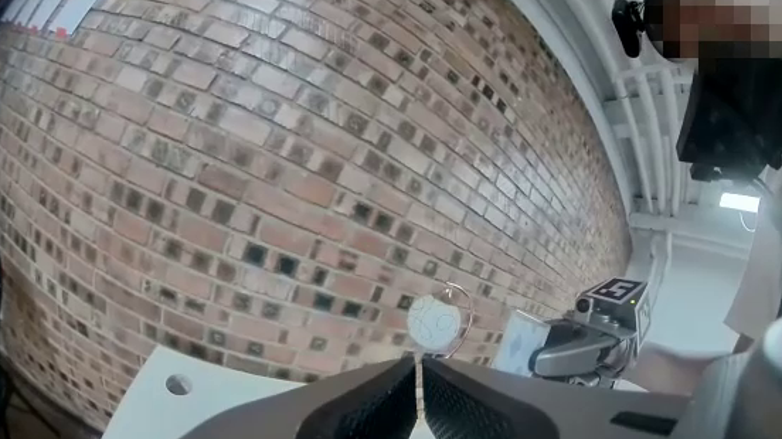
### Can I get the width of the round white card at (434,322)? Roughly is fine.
5 inches, roughly.

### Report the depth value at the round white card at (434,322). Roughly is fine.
19 inches or so.

